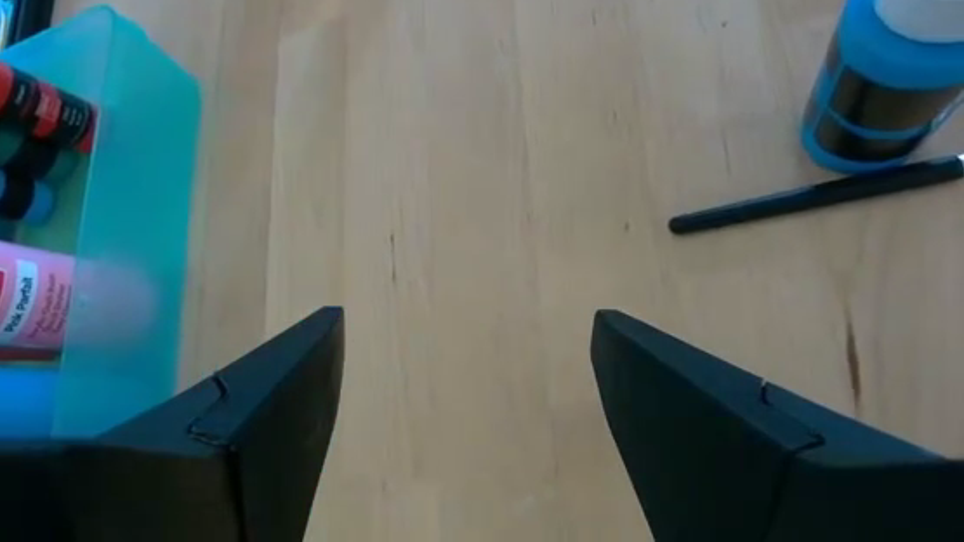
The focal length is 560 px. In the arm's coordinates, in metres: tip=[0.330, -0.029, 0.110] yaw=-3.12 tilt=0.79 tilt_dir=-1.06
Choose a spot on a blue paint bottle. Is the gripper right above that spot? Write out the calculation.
Blue paint bottle: pixel (890, 84)
Where the gripper would land: (579, 377)
Offset right in the image ≈ 0.092 m
Offset up in the image ≈ 0.060 m
Image right, in the arm's axes = (cos(yaw), sin(yaw)) = (cos(-3.12), sin(-3.12)) = (-1.000, -0.022)
Image up, in the arm's axes = (-sin(yaw), cos(yaw)) = (0.022, -1.000)
Move = offset right · image right + offset up · image up = 0.092 · (-1.000, -0.022) + 0.060 · (0.022, -1.000) = (-0.091, -0.062) m
Goal = tip + move = (0.330, -0.029) + (-0.091, -0.062) = (0.239, -0.091) m
Length of the move = √((-0.091)² + (-0.062)²) = 0.110 m
Lined up (within 0.02 m)? 0.110 ≥ 0.02, so no
